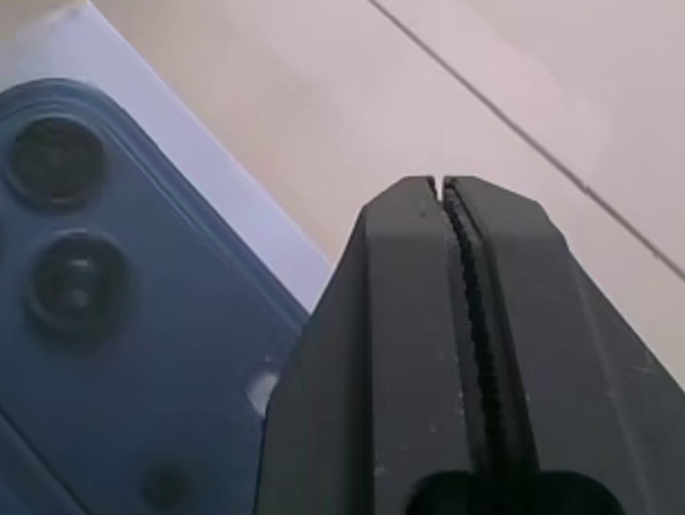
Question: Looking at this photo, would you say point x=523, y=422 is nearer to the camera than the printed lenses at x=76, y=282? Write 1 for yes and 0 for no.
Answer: 1

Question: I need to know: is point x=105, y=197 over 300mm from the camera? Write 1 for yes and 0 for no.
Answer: 0

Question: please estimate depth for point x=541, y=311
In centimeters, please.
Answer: roughly 7.0cm

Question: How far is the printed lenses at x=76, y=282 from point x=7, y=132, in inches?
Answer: roughly 1.0in

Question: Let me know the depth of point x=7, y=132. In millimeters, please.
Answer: roughly 135mm

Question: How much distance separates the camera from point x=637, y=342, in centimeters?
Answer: roughly 7.0cm

